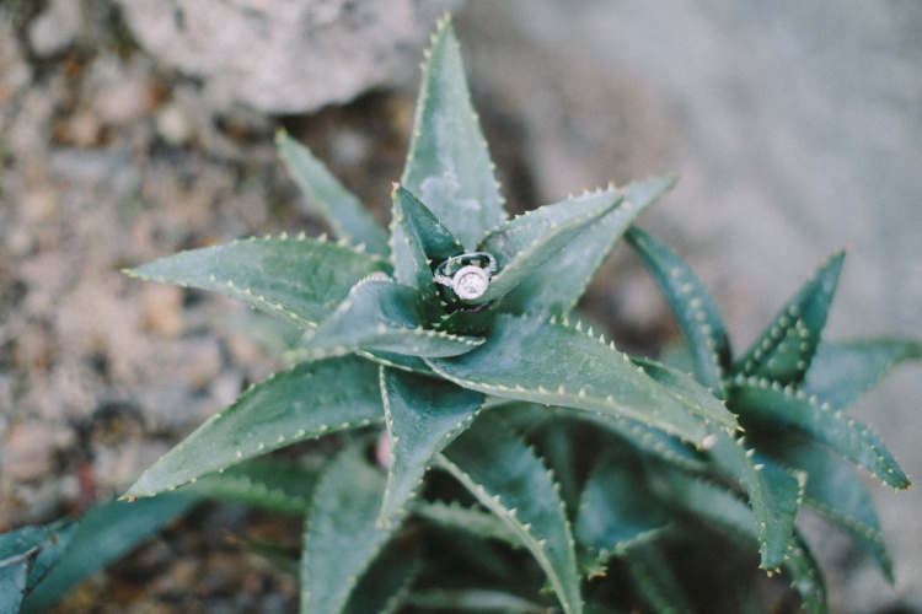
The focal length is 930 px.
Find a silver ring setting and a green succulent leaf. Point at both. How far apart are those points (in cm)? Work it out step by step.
Silver ring setting: pixel (467, 274), depth ~ 28.3 cm
Green succulent leaf: pixel (577, 370), depth ~ 28.3 cm
Offset in the image plane ~ 4.4 cm
Depth offset = 28.3 - 28.3 = 0.0 cm
Distance = sqrt(offset in the image plane**2 + depth offset**2) = sqrt(4.4**2 + 0.0**2) = 4.4 cm
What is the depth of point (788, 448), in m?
0.352
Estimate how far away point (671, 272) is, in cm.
34.8
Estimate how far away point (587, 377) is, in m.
0.279
